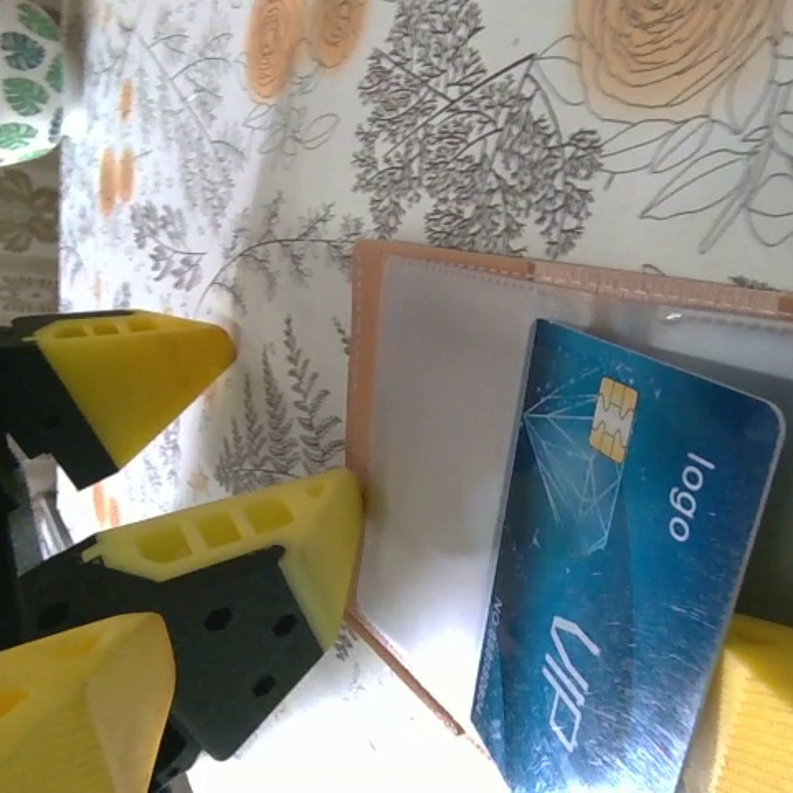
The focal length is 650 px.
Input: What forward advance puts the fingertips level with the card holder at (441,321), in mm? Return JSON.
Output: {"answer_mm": 73}
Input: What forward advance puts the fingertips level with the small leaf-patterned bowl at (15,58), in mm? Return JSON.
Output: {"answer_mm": 356}
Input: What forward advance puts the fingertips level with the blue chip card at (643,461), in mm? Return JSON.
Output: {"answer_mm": 8}
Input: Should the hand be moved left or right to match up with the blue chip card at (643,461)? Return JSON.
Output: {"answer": "right"}
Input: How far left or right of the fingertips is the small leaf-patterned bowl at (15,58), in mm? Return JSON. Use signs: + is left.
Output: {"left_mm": 229}
